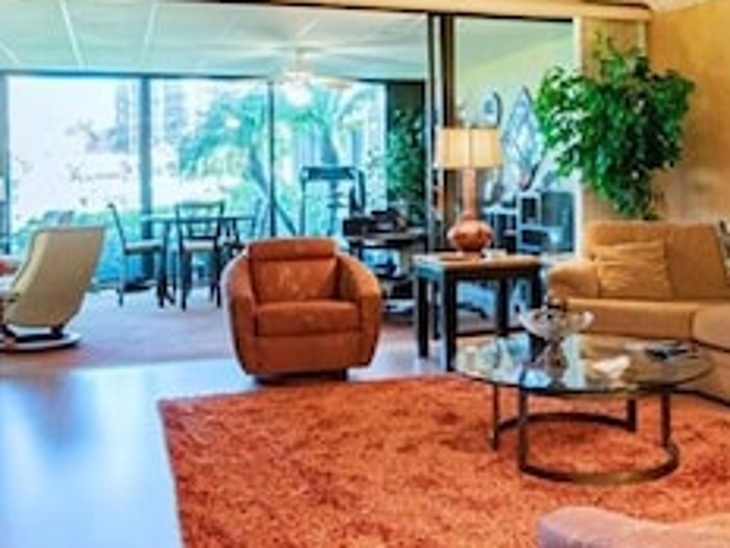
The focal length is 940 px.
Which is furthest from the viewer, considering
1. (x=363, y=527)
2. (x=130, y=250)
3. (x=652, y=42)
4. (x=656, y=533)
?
(x=130, y=250)

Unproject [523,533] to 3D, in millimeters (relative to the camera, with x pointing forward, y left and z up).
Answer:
(3053, -521, -818)

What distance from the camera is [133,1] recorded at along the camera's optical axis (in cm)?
626

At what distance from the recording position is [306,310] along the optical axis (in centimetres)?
523

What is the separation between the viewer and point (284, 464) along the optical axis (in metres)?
3.87

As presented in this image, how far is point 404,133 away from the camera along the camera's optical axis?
921 cm

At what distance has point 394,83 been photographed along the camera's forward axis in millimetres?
10150

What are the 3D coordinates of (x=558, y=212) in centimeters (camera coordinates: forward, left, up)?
(714, -152, 49)

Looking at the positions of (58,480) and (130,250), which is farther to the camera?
(130,250)

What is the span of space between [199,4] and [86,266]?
1905 millimetres

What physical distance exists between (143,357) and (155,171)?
3.92 metres

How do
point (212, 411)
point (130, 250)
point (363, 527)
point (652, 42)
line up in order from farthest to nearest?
point (130, 250), point (652, 42), point (212, 411), point (363, 527)

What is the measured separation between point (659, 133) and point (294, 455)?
334 centimetres

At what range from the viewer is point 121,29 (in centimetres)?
753

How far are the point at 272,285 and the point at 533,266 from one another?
155 cm

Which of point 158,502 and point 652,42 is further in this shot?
point 652,42

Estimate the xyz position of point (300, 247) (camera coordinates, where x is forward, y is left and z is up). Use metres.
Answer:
(5.55, 0.35, 0.18)

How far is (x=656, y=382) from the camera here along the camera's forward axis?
3348mm

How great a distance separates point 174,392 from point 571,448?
234 cm

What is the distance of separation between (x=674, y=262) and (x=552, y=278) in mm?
704

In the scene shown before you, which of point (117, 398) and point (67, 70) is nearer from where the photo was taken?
point (117, 398)

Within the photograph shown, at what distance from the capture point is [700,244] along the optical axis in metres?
5.17

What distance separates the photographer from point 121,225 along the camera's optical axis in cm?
957
